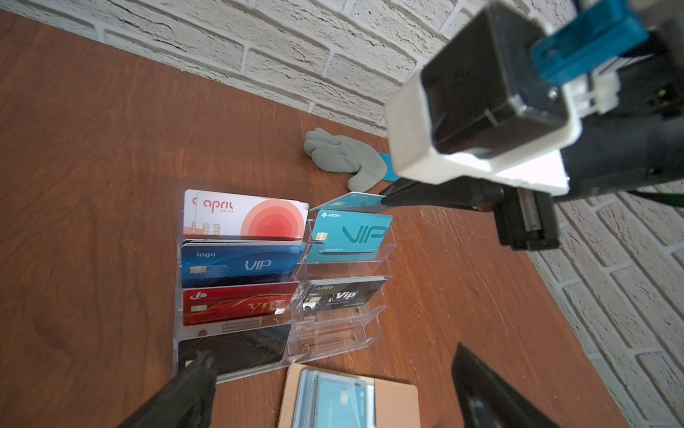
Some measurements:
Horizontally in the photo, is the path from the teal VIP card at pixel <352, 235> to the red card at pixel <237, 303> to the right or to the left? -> Left
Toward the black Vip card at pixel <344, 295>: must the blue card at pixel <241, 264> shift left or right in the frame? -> Right
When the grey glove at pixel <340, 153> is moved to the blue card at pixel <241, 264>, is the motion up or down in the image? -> Down
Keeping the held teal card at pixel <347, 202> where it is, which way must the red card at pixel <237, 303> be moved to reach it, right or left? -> Right
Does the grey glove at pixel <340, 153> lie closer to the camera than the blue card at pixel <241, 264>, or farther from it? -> Farther
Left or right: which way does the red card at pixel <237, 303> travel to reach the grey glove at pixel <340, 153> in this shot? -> Right
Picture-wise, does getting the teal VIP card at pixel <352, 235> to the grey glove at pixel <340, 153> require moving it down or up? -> Up
